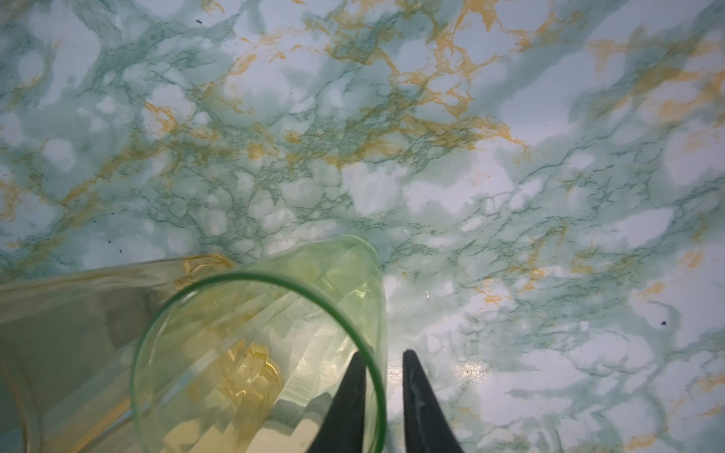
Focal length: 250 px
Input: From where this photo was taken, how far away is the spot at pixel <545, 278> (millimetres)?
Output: Roughly 203 mm from the viewpoint.
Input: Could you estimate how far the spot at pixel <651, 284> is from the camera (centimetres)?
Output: Looks like 19.6 cm.
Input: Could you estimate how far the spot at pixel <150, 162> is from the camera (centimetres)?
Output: Its depth is about 22.7 cm.
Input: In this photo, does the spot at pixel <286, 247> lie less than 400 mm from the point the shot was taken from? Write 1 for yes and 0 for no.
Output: 1
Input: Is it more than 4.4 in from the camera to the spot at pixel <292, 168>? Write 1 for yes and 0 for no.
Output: 1
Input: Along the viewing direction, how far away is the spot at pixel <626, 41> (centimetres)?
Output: 18.4 cm.
